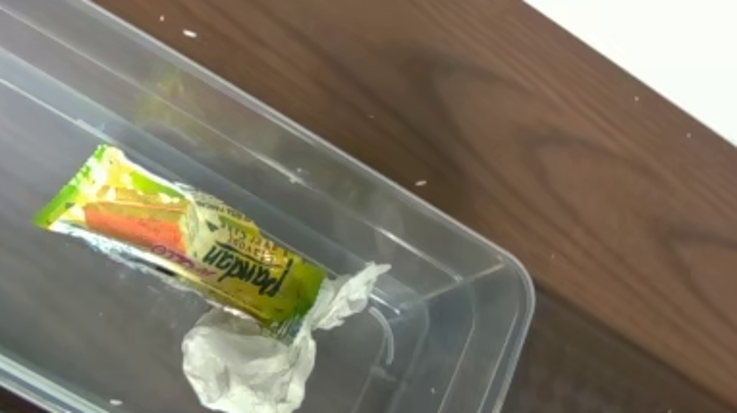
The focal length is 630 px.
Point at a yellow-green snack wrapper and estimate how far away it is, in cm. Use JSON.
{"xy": [151, 220], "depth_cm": 30.1}
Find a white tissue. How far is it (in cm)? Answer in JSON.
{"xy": [249, 371], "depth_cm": 28.5}
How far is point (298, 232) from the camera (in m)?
0.325
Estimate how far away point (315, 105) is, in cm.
37.3
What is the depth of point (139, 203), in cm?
30.4
